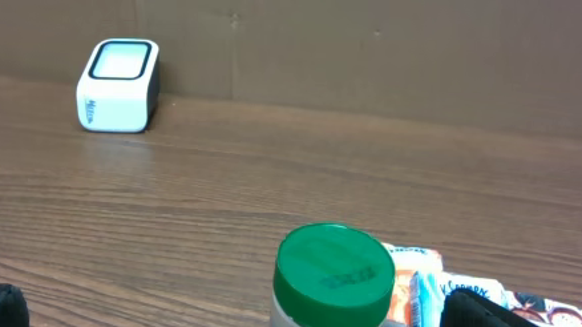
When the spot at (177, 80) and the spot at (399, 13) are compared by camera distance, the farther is the spot at (177, 80).
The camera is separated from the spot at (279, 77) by 0.614 m.
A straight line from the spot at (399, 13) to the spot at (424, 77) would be 0.090 m long.
